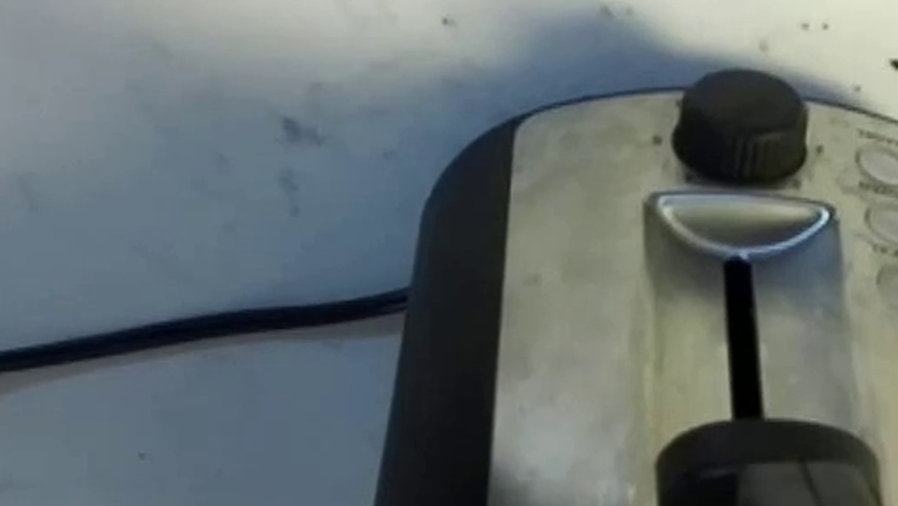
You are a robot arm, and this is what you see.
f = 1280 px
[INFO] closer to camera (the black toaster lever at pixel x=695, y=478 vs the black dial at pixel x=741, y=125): the black toaster lever
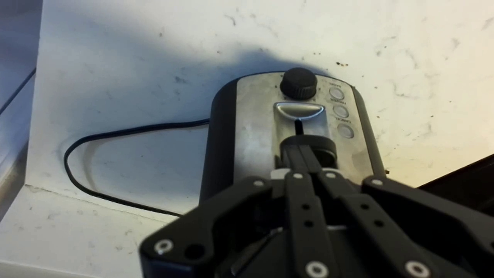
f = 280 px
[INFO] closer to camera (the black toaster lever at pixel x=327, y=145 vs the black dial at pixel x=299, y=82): the black toaster lever
